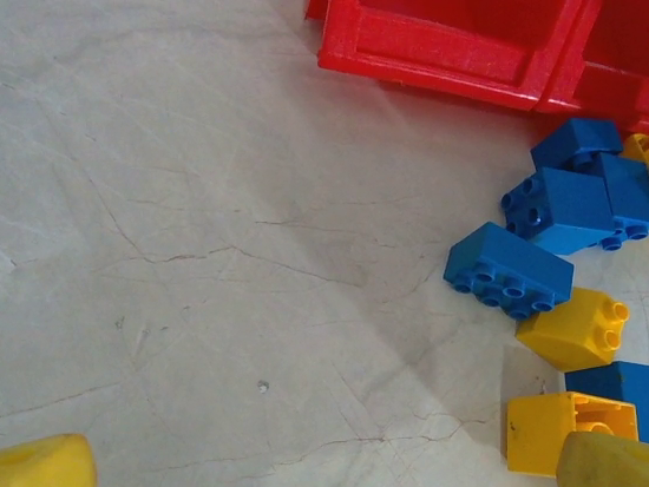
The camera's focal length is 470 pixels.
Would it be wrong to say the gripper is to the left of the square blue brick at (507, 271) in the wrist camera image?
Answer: no
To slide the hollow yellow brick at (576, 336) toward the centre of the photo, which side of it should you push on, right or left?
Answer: right
